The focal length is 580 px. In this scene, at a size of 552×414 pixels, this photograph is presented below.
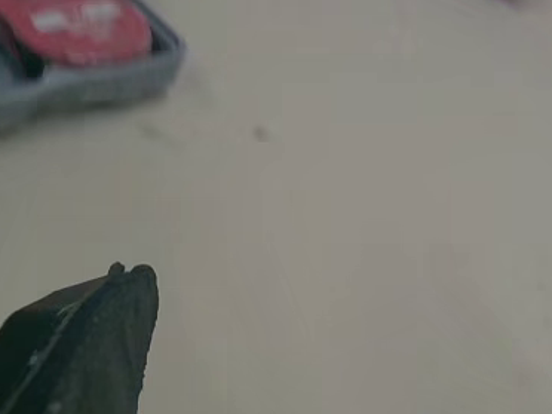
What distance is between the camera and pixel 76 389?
0.07 metres

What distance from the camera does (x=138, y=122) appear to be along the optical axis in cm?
25.3

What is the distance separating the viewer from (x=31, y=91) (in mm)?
218

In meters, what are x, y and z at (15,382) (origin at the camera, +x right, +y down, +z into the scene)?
(-0.027, 0.018, 0.061)

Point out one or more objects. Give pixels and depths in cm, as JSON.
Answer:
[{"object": "case", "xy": [27, 103], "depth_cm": 21.9}]

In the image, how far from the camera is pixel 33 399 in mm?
59

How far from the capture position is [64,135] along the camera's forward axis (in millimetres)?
234

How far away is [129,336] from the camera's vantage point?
88mm

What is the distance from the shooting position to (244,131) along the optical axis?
0.27 meters

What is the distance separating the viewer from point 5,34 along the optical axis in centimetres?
23.9

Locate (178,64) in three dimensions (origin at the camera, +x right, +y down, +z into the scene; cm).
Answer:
(-4.4, -6.5, 26.8)
